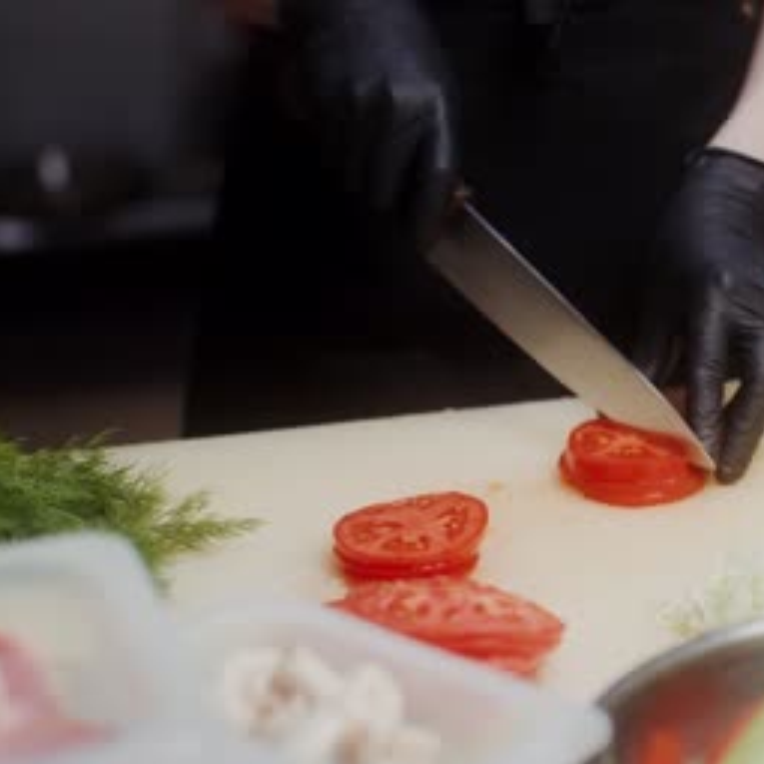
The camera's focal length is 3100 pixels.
In this picture, how far from the camera is the knife?
(1) 306 cm
(2) 599 cm
(3) 156 cm

(3)

What's the camera depth reading for the black glove near [723, 304]?
(1) 160 cm
(2) 290 cm

(1)

